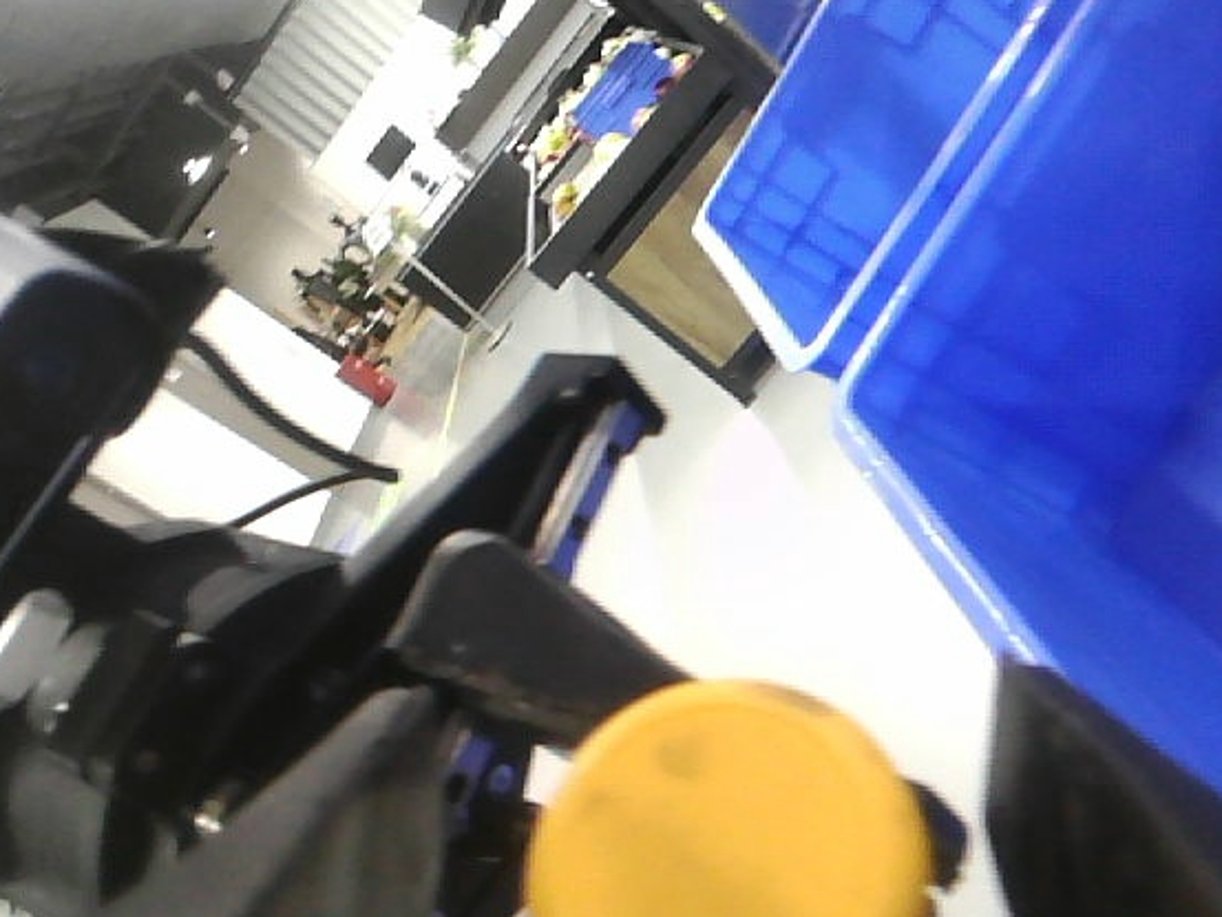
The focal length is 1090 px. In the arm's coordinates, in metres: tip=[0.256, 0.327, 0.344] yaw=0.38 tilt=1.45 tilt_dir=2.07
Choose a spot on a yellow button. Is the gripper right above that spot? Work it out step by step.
Yellow button: pixel (734, 860)
Spot straight below the gripper: (719, 757)
Offset right in the image ~ 0.004 m
Offset up in the image ~ -0.017 m
Image right, in the arm's axes = (cos(yaw), sin(yaw)) = (cos(0.38), sin(0.38)) = (0.929, 0.371)
Image up, in the arm's axes = (-sin(yaw), cos(yaw)) = (-0.371, 0.929)
Move = offset right * image right + offset up * image up = 0.004 * (0.929, 0.371) + (-0.017) * (-0.371, 0.929) = (0.010, -0.014) m
New position = tip + move = (0.256, 0.327) + (0.010, -0.014) = (0.266, 0.313) m
Distance to move = sqrt(0.010**2 + (-0.014)**2) = 0.017 m
Lined up (within 0.02 m)? 0.017 < 0.02, so yes
